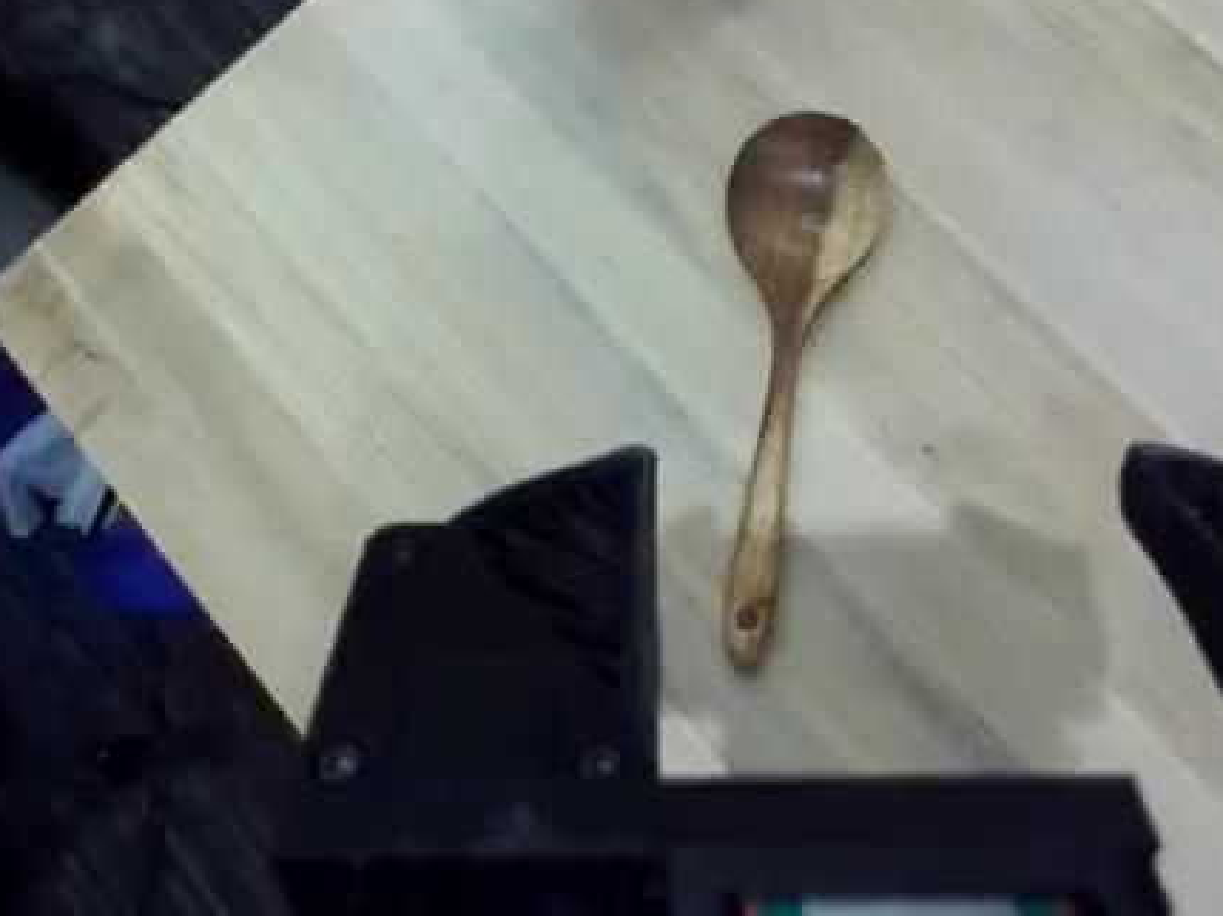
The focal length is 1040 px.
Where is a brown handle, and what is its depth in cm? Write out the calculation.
Location: (763, 507)
Endpoints: (740, 667), (786, 346)
Size in pixels = √((786 - 740)² + (667 - 346)²) = 324 px
True size ≈ 13.7 cm
Distance = focal length × true size / size in pixels = 1040 × 13.7 / 324 = 44.0 cm
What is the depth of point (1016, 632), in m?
0.42
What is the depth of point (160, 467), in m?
0.49
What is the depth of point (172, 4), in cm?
160.4
